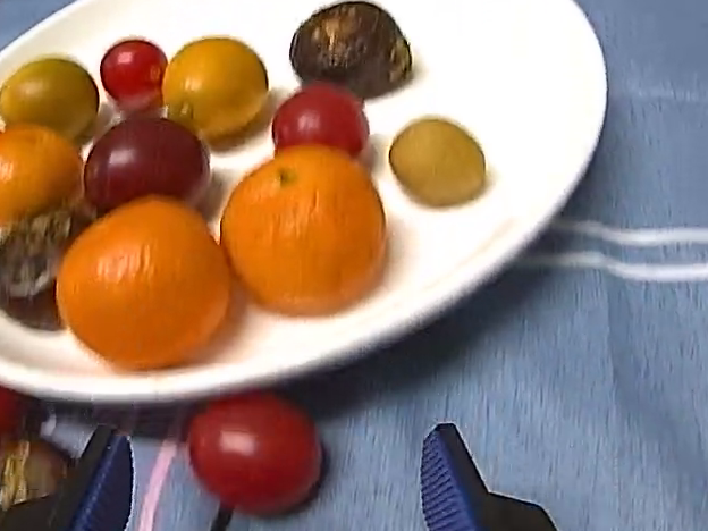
Of the mandarin at [303, 232] and the white oval plate, the camera is farther from the white oval plate.
From the lens, the dark brown fruit at [353, 47] is about 23.6 centimetres away.
The real width of the mandarin at [303, 232] is roughly 4.1 centimetres.
